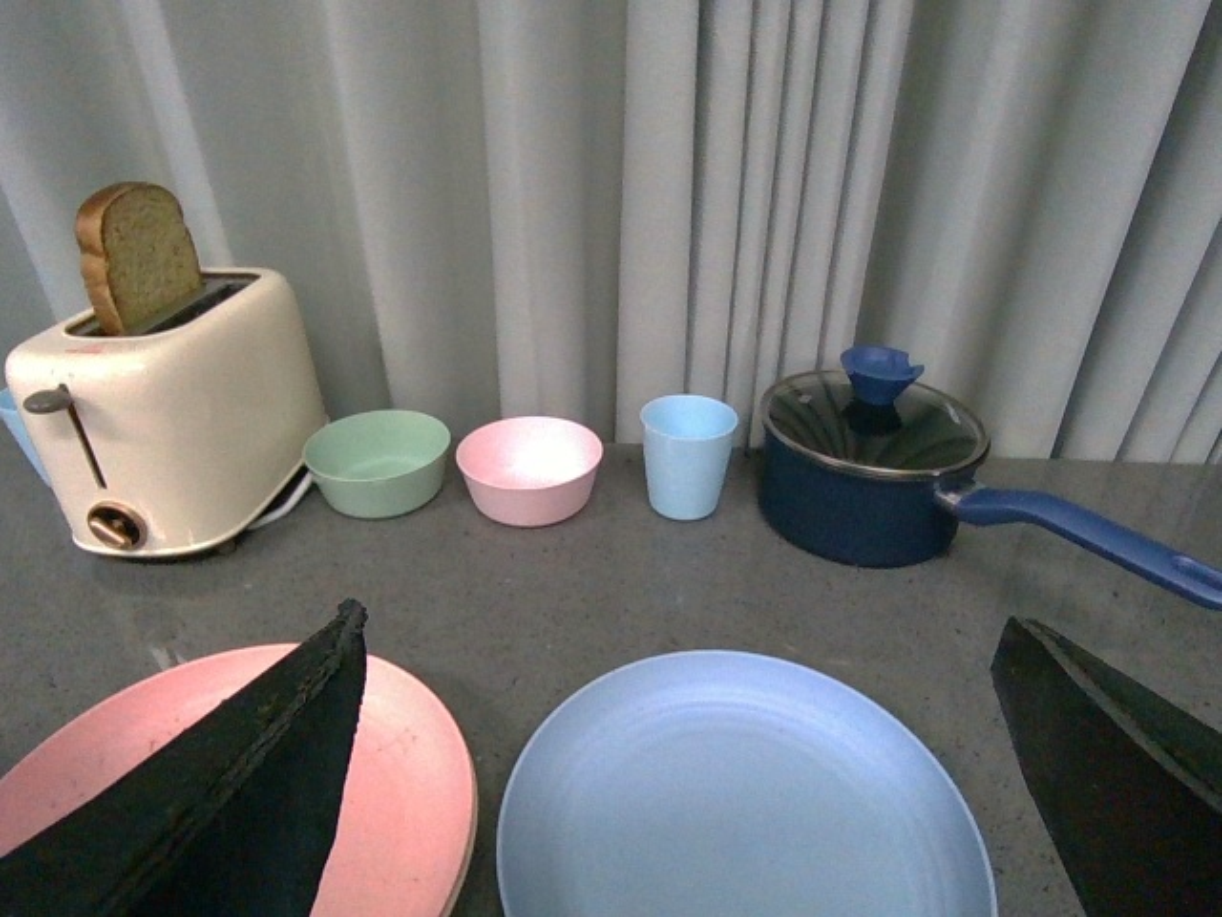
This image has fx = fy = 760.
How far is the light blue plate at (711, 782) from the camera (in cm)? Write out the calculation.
Physical size ≈ 22.0 cm
Edge pixels: (508, 784), (953, 784)
Apparent size = 953 - 508 = 445 px
Distance from the camera = focal length × physical size / apparent size = 760 × 22.0 / 445 = 37.6 cm
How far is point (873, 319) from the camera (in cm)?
69.1
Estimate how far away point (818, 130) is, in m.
0.576
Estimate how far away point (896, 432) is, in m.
0.564
